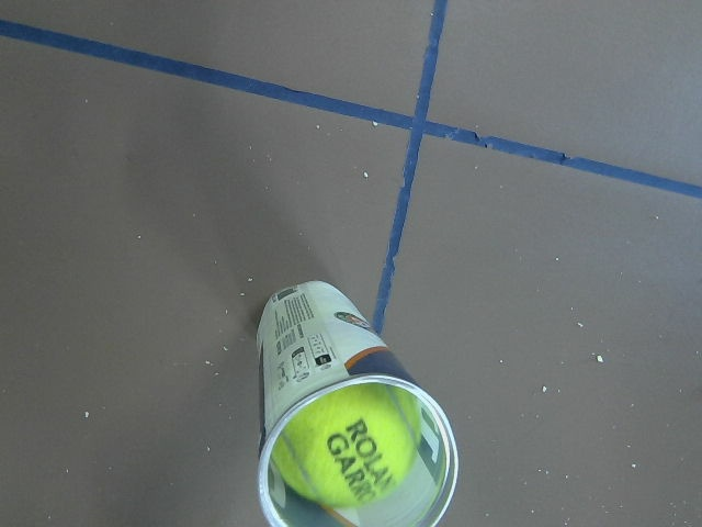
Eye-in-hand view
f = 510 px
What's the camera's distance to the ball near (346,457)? 20.7 cm
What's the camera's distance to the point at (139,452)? 38.3 cm
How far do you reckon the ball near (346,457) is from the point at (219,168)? 23.0 cm
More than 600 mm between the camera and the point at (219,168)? No
